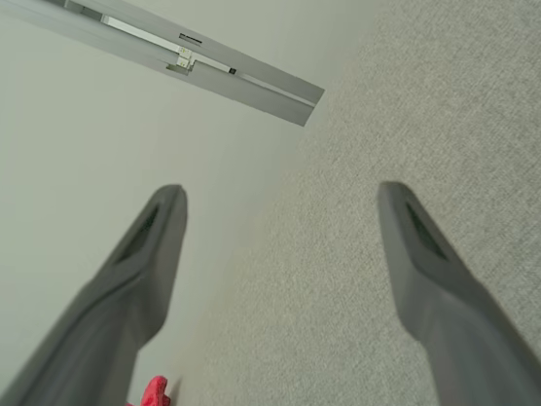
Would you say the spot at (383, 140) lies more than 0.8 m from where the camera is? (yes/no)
no
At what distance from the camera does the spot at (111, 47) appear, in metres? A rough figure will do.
0.71 m or so.
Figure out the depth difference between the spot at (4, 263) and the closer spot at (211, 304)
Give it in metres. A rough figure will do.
I'd say 0.38 m.
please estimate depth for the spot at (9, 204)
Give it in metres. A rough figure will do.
I'd say 0.87 m.
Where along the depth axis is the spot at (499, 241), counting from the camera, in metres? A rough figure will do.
Looks like 0.21 m.
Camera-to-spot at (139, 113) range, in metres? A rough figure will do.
Estimated at 0.78 m.
